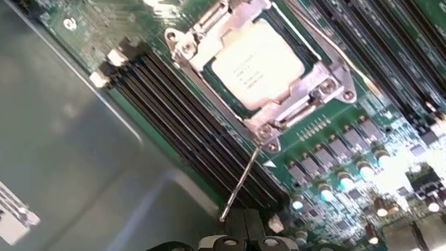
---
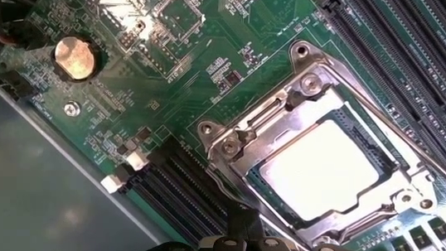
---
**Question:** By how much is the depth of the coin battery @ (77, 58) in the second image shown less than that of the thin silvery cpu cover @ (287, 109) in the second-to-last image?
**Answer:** 0.042 metres

